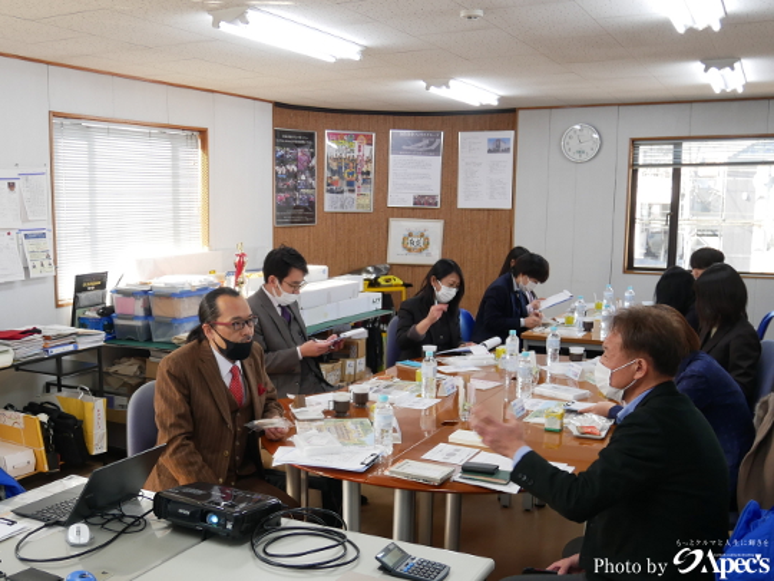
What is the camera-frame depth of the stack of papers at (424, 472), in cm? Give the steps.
Opposite edges: (392, 466), (451, 477)
Actual span parallel to the image plane ~ 20.8 cm
Span in the image = sqrt((451 - 392)**2 + (477 - 466)**2) = 60 px
Focal length ~ 730 px
Depth = focal length * actual span / span in the image = 730 * 20.8 / 60 = 253.1 cm
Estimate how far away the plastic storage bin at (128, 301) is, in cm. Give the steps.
Opposite edges: (112, 301), (149, 301)
Actual span parallel to the image plane ~ 27.0 cm
Span in the image = 149 - 112 = 37 px
Depth = focal length * actual span / span in the image = 730 * 27.0 / 37 = 532.7 cm
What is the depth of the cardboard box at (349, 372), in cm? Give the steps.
Opposite edges: (348, 358), (349, 383)
Actual span parallel to the image plane ~ 22.7 cm
Span in the image = sqrt((349 - 348)**2 + (383 - 358)**2) = 25 px
Depth = focal length * actual span / span in the image = 730 * 22.7 / 25 = 662.8 cm
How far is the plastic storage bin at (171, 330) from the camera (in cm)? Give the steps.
Opposite edges: (150, 324), (198, 323)
Actual span parallel to the image plane ~ 35.0 cm
Span in the image = sqrt((198 - 150)**2 + (324 - 323)**2) = 48 px
Depth = focal length * actual span / span in the image = 730 * 35.0 / 48 = 532.3 cm
